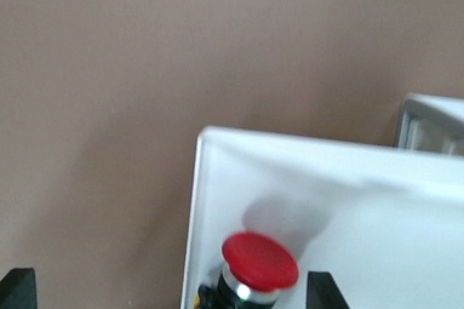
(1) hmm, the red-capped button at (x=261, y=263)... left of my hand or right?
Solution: Right
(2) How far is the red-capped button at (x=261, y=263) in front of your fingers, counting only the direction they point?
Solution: 4.4 centimetres
